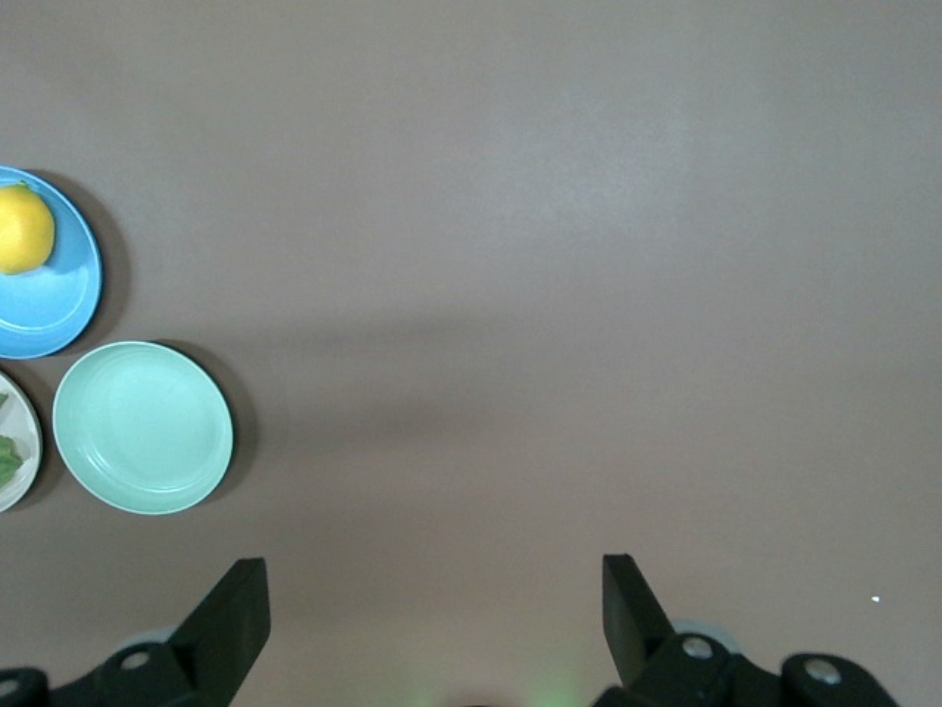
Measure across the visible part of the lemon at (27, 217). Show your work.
Real size ≈ 8.3 cm
Edge pixels: (27, 186), (27, 271)
Size in pixels = 271 − 186 = 85 px
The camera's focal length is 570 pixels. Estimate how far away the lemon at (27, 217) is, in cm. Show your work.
Distance = focal length × real size / size in pixels = 570 × 8.3 / 85 = 55.7 cm
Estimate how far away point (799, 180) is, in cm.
56.3
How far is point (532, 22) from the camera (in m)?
0.541
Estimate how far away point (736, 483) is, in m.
0.634
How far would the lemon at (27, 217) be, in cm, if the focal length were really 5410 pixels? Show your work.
Distance = focal length × real size / size in pixels = 5410 × 8.3 / 85 = 528.3 cm
